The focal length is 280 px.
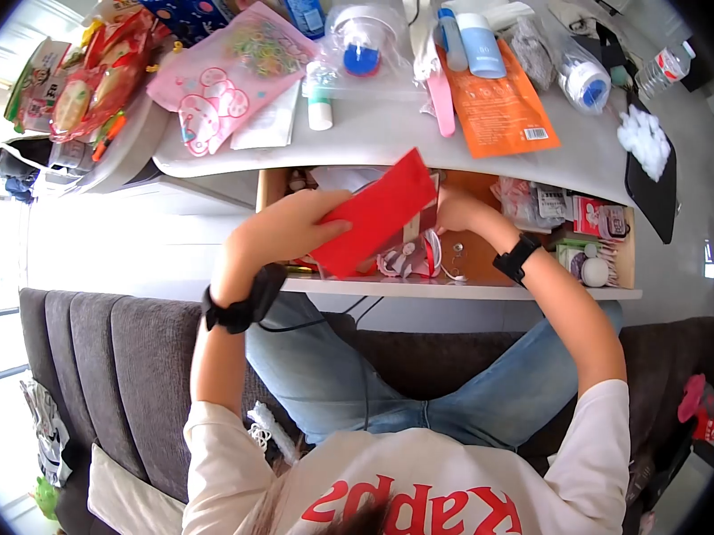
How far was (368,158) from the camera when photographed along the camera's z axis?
0.305 m

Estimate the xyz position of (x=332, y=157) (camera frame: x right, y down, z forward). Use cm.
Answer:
(-2.8, -12.9, 30.5)

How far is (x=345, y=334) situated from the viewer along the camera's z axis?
0.539 metres

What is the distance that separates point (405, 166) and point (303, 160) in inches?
4.84

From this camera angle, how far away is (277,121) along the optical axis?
0.972ft

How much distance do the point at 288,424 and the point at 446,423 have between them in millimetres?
300

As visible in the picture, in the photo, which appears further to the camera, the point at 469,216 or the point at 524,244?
the point at 469,216

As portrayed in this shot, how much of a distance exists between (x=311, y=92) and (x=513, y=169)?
26.0 cm

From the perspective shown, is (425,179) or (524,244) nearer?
(524,244)

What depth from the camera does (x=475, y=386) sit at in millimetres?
422

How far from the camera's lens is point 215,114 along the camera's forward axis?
0.282 metres

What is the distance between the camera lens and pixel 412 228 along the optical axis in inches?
13.63

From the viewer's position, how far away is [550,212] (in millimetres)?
326

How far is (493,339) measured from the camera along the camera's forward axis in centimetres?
48.7

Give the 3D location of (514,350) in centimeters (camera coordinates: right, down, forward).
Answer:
(29.7, 15.3, 43.9)

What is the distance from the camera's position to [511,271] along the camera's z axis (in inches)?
10.84

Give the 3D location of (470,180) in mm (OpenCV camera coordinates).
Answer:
(186, -142, 406)

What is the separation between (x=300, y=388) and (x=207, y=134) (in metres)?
0.393

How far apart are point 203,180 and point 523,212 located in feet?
2.081

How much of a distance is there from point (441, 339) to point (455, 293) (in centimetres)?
16.7
